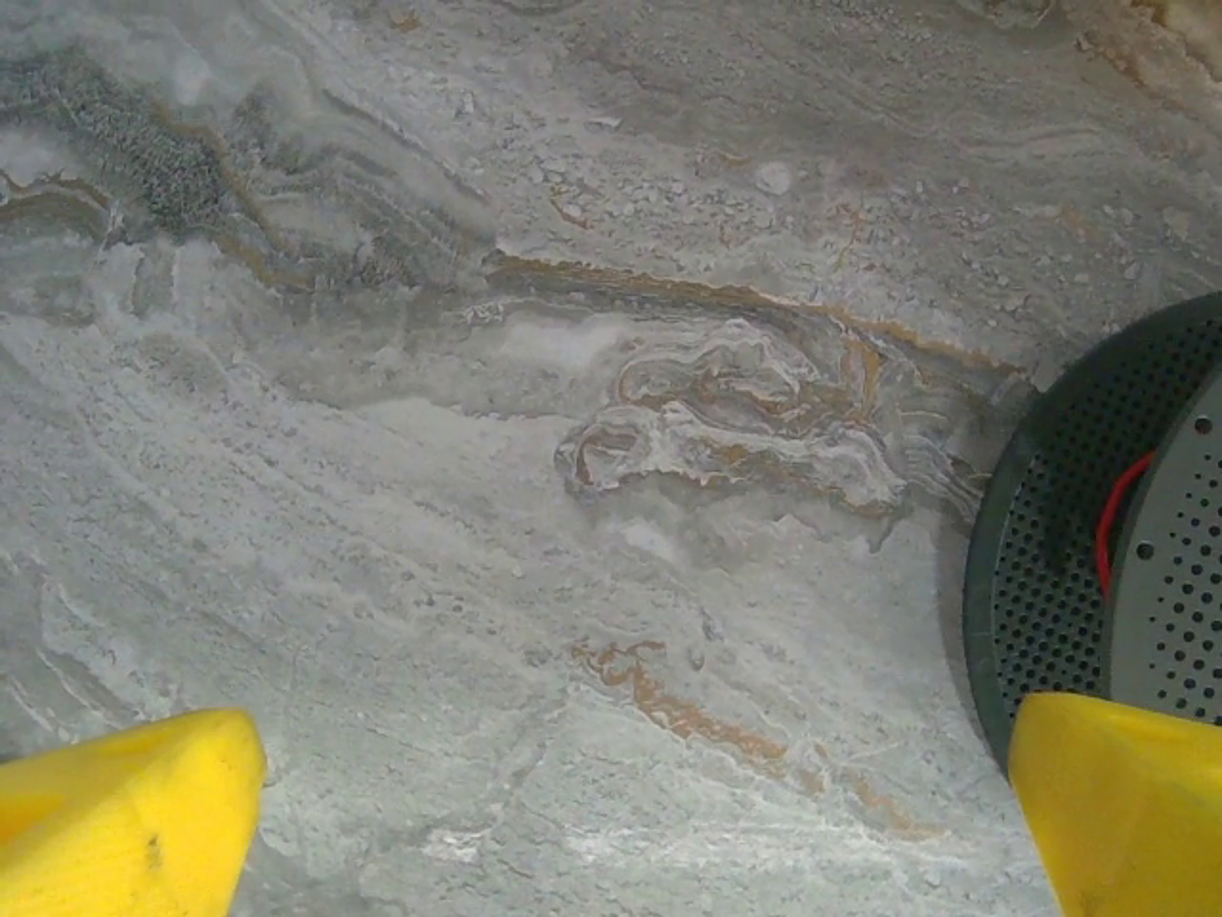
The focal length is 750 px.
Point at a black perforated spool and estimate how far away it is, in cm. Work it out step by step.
Position in the image: (1033, 600)
Edges: (991, 748), (1140, 321)
Span in the image = √((1140 − 991)² + (748 − 321)²) = 452 px
True span ≈ 13.8 cm
Distance from the camera = focal length × true span / span in the image = 750 × 13.8 / 452 = 22.9 cm
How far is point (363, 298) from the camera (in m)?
0.22
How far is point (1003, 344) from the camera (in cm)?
22.8
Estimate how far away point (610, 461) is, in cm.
22.5
